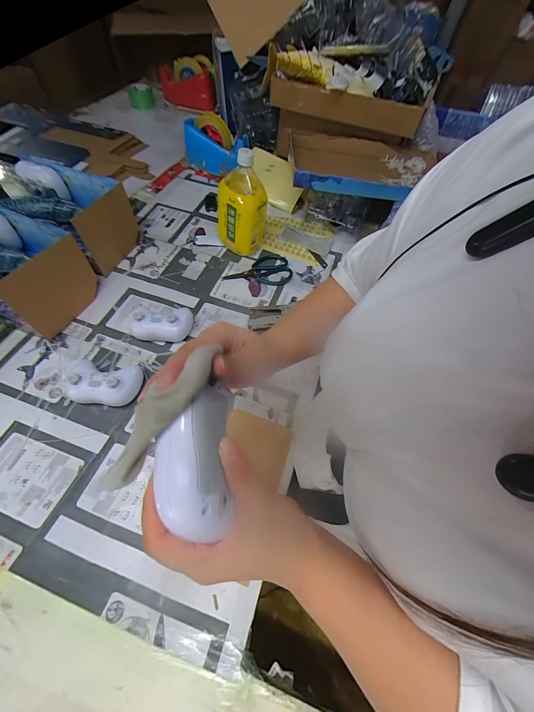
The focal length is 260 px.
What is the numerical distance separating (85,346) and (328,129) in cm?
77.1

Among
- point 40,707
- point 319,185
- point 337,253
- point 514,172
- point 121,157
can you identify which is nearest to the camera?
point 514,172

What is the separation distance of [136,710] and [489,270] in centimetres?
51.0

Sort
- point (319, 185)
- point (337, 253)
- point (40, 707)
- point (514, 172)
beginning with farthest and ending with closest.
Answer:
point (337, 253) → point (319, 185) → point (40, 707) → point (514, 172)

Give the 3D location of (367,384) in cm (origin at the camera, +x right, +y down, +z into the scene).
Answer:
(7.0, 2.0, 18.1)

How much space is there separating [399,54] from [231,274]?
636mm

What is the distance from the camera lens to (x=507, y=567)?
0.350 feet

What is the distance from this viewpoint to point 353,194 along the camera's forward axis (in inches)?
23.80

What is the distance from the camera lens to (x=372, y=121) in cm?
63.5

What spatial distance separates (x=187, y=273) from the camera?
0.60m

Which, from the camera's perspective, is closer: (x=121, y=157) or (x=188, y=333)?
(x=188, y=333)

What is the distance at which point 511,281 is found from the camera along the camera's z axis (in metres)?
0.14

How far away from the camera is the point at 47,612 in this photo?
0.984 ft

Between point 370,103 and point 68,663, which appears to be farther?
point 370,103

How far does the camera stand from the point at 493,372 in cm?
13.1

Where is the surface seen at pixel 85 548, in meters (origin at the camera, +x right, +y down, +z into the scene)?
(-0.234, 0.247, 0.333)

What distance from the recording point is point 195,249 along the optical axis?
0.64m

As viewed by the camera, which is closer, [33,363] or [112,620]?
[112,620]

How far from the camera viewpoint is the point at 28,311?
440 millimetres

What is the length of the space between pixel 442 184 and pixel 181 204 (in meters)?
0.70

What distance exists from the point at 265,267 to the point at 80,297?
0.39m

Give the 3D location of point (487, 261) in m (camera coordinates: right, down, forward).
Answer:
(0.127, -0.055, 0.150)

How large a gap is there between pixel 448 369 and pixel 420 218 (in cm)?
13.0
